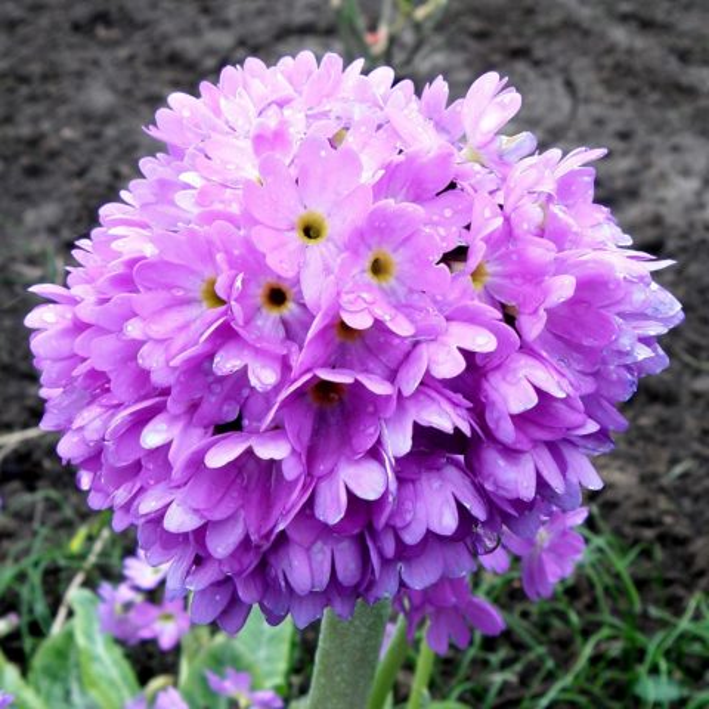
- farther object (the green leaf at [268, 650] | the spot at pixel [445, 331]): The green leaf at [268, 650].
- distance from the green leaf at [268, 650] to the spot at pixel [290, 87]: 12.1 centimetres.
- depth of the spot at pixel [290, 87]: 21.7 centimetres.
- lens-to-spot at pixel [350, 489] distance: 19.7 centimetres.
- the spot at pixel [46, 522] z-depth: 35.8 centimetres.
